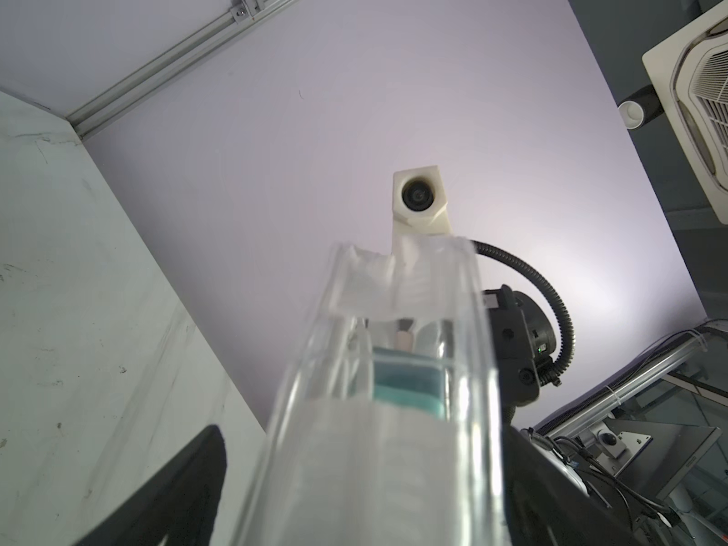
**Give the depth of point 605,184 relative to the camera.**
66.0 centimeters.

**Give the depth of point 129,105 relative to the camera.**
58.7 centimeters.

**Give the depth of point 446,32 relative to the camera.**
61.1 centimeters.

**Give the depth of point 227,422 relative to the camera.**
50.9 centimeters.

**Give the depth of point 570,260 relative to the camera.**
67.4 centimeters.

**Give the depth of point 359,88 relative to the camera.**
61.3 centimeters.

